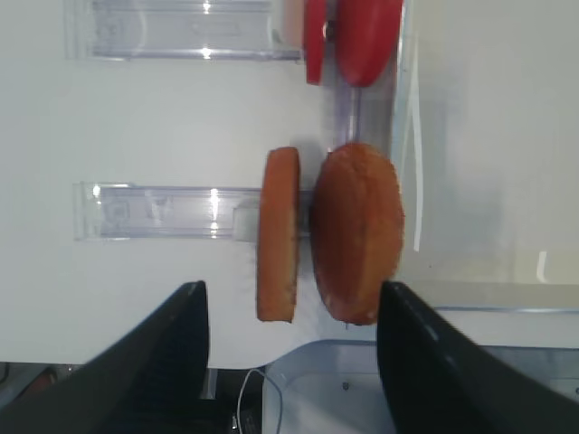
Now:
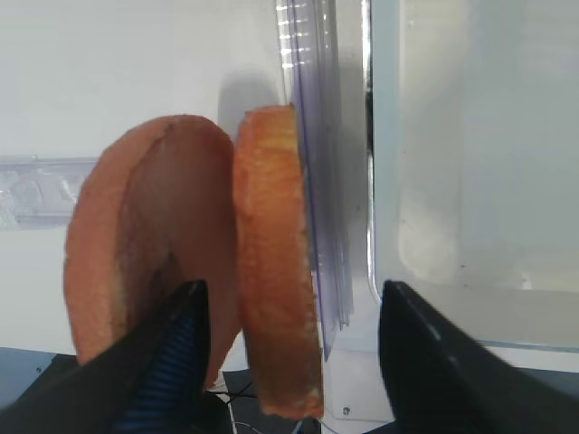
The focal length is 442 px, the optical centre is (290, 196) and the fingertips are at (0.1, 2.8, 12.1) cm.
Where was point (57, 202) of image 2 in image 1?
[140, 219]
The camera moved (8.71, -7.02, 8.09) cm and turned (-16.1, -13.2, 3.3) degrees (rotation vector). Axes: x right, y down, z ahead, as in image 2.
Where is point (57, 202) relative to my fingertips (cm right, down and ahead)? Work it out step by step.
In image 1: (140, 219)
Lens distortion: small
With the camera's turn undone = (140, 219) rotated by (16.1, 13.2, -3.3) degrees = (244, 100)
Parallax in x = 244 - 57 = 187 px
Pixels from centre = 244 - 290 = -46 px
Depth = (focal length * move right - pixels from centre * move ahead) / parallax = (442 * 8.71 - (-46) * 8.09) / 187 = (3849.82 - (-372.14)) / 187 = 4221.96 / 187 = 22.6 cm
Right of the camera = (x - centre x) * depth / focal length = (57 - 290) * 22.6 / 442 = -11.9 cm
Down from the camera = (y - centre y) * depth / focal length = (202 - 196) * 22.6 / 442 = 0.3 cm
Offset = (right, down, depth) - fingertips = (-11.9, 0.3, 22.6) - (0.1, 2.8, 12.1) = (-12.0, -2.5, 10.5) cm
Between the fingers? no
